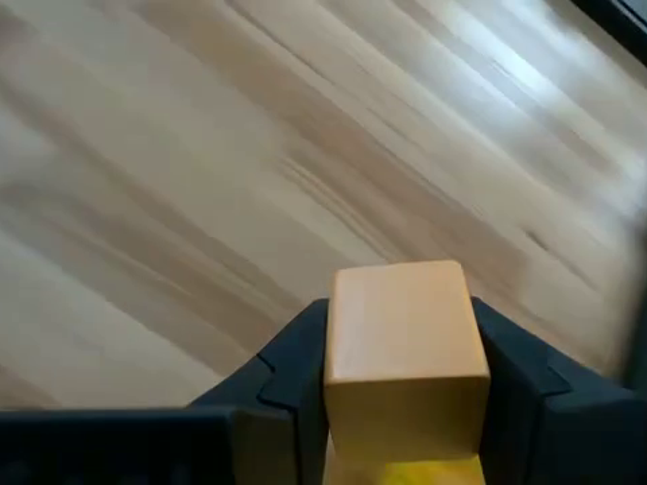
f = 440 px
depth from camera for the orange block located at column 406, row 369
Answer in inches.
Somewhere near 3.0 inches.
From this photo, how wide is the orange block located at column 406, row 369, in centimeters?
Somewhere near 2.9 centimeters.
